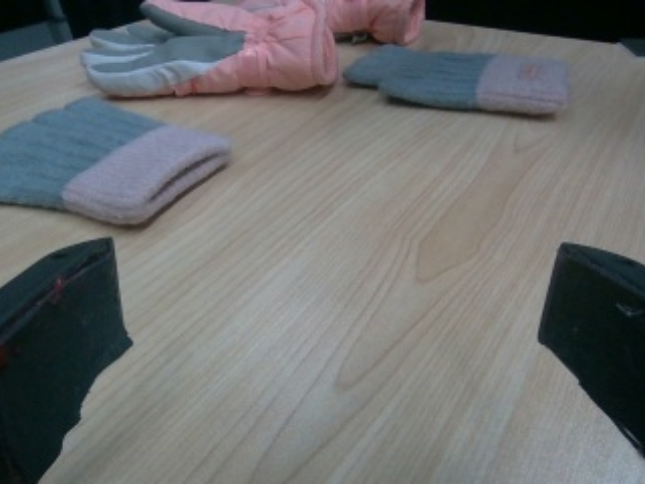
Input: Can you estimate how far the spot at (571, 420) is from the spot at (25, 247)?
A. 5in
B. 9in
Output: B
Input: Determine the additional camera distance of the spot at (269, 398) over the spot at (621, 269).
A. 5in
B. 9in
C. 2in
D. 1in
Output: C
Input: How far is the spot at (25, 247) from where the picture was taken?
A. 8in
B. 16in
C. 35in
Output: A
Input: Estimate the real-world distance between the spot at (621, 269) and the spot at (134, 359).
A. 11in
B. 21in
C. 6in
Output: C
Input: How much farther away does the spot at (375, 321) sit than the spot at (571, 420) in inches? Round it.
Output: 1in.
